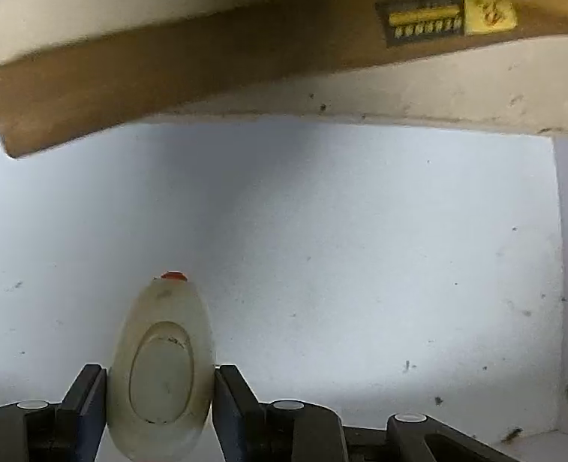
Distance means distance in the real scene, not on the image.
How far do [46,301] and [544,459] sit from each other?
28.5 cm

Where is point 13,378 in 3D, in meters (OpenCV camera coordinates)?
(-0.130, 0.073, 0.244)

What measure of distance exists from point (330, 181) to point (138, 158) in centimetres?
9.8

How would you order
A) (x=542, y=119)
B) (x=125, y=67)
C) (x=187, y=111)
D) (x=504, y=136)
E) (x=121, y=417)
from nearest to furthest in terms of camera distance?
(x=121, y=417), (x=125, y=67), (x=187, y=111), (x=542, y=119), (x=504, y=136)

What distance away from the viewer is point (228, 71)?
0.177 metres

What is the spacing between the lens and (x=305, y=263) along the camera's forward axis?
0.283m

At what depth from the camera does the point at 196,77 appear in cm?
17.4

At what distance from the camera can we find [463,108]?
216 millimetres

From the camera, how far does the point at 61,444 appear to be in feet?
0.303

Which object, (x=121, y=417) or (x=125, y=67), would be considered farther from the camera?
(x=125, y=67)

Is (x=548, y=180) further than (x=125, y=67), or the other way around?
(x=548, y=180)

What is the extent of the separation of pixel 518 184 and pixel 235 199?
173mm

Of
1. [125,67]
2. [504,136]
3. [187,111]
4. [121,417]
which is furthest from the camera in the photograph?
[504,136]

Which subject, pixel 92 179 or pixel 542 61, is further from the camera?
pixel 92 179

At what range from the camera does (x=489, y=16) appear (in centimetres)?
19.6

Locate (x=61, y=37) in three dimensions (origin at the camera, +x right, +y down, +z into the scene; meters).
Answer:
(-0.076, -0.070, 0.180)

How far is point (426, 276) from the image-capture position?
11.75 inches

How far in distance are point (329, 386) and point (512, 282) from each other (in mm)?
126

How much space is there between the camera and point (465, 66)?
216 mm

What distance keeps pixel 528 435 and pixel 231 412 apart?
27.0 cm

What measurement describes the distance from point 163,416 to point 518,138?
0.276 meters

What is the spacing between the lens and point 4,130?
0.155 meters

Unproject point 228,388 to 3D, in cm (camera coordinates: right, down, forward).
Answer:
(-1.2, 3.6, 12.5)
